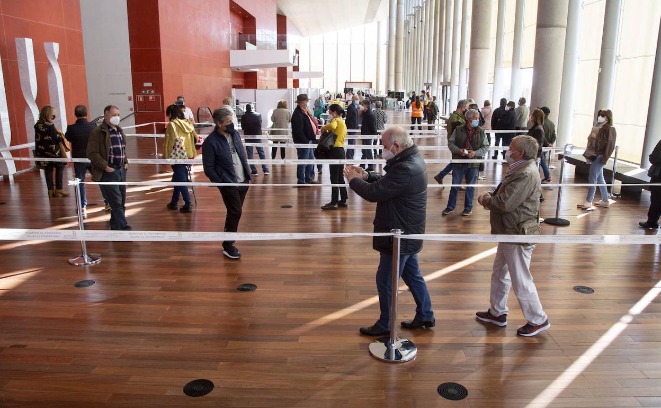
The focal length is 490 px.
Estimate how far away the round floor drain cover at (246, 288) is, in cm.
482.4
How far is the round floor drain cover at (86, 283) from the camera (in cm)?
493.4
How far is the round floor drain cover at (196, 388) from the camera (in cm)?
320.3
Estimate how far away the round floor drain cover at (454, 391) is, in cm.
317.4
